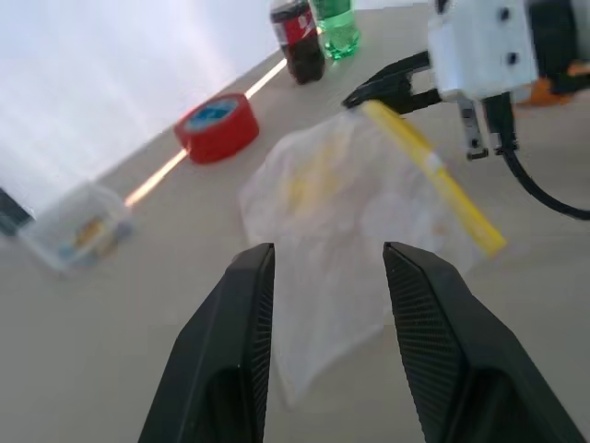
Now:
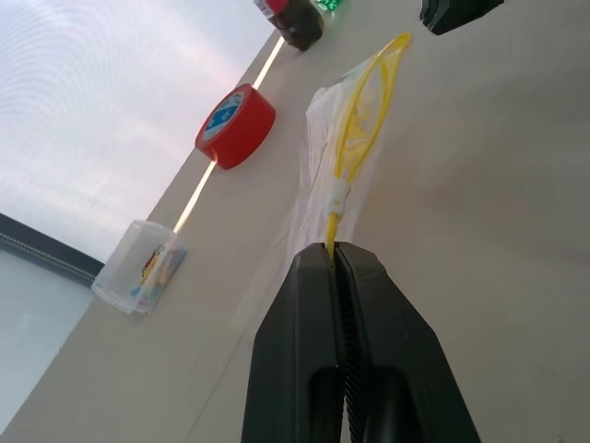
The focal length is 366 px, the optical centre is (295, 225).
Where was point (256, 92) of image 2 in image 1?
[249, 105]
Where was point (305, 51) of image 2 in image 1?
[302, 85]
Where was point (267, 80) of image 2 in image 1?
[258, 96]
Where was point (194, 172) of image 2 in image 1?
[163, 155]
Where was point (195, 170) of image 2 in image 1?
[164, 153]
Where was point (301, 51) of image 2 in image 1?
[299, 84]
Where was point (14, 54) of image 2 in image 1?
out of view
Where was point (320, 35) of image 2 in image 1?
[319, 77]
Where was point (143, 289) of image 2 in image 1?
[78, 251]
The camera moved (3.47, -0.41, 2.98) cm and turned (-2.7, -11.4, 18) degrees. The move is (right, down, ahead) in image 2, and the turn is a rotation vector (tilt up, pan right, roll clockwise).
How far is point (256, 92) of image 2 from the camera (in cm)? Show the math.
Same point in image 1: (249, 105)
Lens distortion: small
With the camera's turn undone = (249, 105) rotated by (2.7, 11.4, -18) degrees = (283, 97)
Parallax in x = 283 - 256 = 27 px
Pixels from centre = 283 - 295 = -12 px
Depth = (focal length * move right - pixels from centre * move ahead) / parallax = (366 * 3.47 - (-12) * 2.98) / 27 = (1270.02 - (-35.76)) / 27 = 1305.78 / 27 = 48.4 cm
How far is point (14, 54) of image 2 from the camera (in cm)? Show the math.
Same point in image 1: out of view, so can't triangulate
Estimated depth ≈ 65.4 cm
